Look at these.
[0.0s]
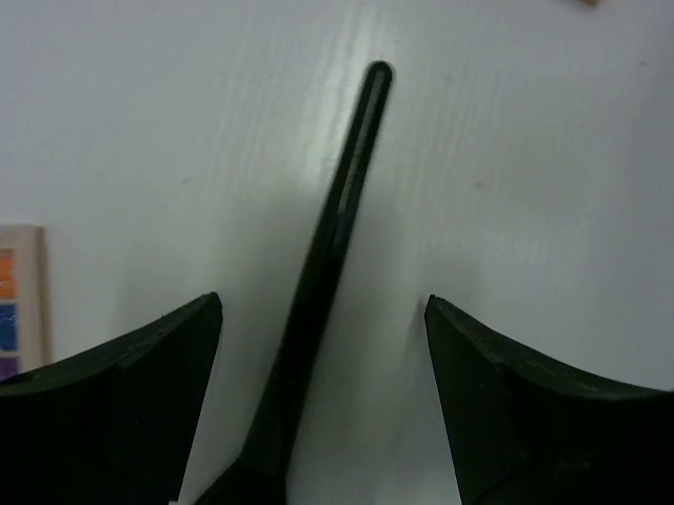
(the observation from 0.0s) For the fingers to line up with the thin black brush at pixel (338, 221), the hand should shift 6mm to the right.
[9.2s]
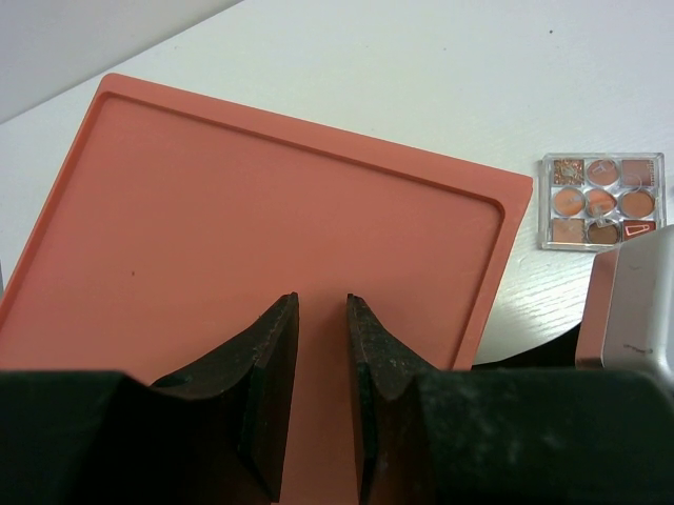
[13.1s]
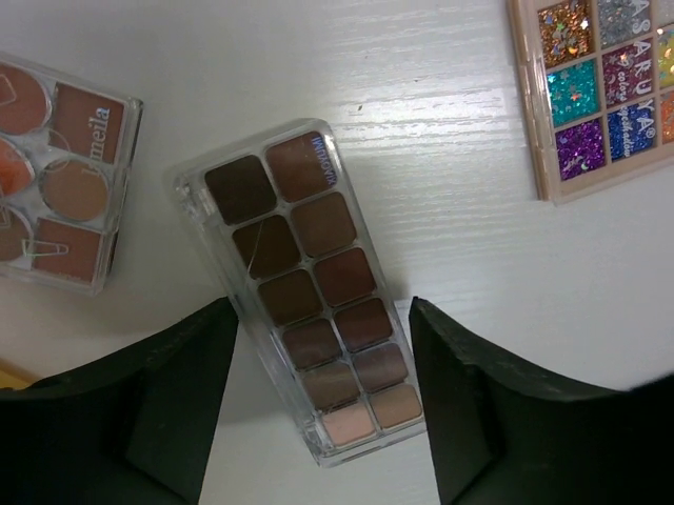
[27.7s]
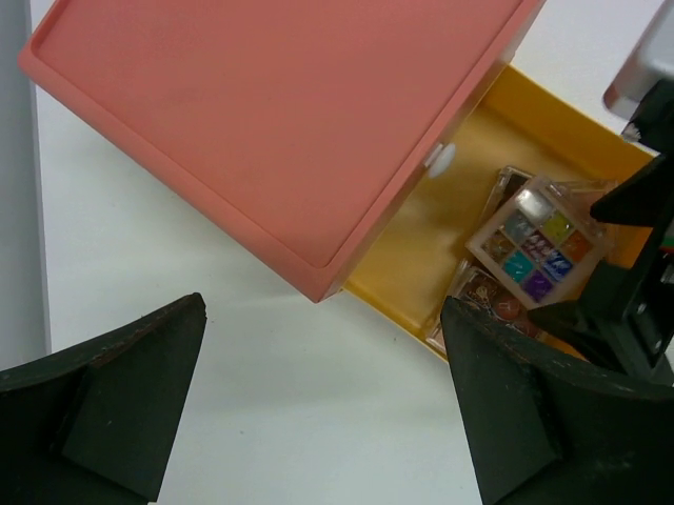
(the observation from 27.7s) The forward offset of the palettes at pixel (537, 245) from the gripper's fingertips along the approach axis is 103mm.
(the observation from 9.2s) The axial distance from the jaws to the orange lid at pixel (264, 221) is 36mm.
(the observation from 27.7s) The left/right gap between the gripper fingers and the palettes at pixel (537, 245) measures 143mm to the right.
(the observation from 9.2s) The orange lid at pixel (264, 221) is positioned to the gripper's left.
